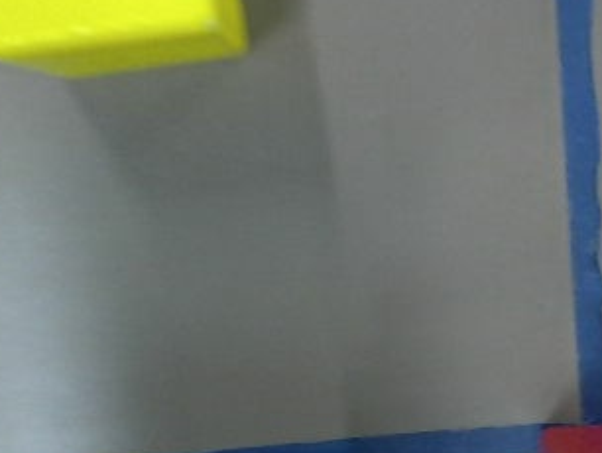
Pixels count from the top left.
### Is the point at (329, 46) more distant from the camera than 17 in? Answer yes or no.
No

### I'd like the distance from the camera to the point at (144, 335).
Approx. 10.9 in

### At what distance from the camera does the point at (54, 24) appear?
Approx. 8.6 in

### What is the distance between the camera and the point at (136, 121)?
Approx. 10.6 in

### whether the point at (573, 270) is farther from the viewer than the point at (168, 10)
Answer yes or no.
Yes

